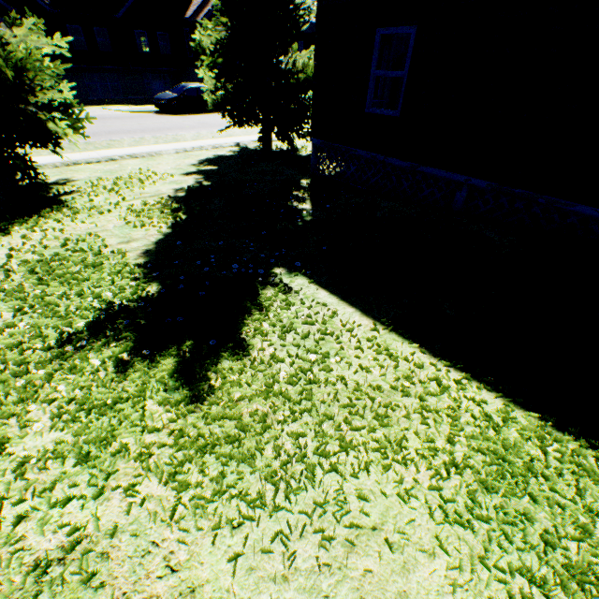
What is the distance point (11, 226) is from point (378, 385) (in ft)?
25.1

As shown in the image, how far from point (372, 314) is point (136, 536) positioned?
3.40 metres

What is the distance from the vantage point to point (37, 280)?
4680 mm

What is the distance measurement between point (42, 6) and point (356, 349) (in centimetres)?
3781

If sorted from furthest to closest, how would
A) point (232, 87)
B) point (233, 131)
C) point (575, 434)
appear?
point (233, 131), point (232, 87), point (575, 434)

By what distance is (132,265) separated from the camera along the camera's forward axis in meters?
5.18

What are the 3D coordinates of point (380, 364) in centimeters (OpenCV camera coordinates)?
(95, 76, 351)

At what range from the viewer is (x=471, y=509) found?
2.35 metres

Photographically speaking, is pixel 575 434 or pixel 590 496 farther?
pixel 575 434

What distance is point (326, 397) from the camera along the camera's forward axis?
127 inches

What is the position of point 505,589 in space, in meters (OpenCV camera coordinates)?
(1.40, 1.96, 2.03)

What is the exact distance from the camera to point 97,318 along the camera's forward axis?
13.1 feet

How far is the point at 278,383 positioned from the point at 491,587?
2262 millimetres

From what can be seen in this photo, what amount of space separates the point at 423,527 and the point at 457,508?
32cm

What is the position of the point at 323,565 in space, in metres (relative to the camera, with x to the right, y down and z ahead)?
(0.17, 1.89, 2.12)

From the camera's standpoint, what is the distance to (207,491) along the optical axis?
2.47 meters

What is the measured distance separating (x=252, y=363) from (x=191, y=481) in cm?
130

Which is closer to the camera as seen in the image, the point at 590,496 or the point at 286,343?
the point at 590,496

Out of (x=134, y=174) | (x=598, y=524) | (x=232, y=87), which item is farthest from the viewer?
(x=232, y=87)

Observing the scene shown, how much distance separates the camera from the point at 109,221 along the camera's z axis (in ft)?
21.6

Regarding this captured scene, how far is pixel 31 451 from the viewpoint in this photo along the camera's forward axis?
8.79ft

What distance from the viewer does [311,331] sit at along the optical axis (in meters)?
4.00
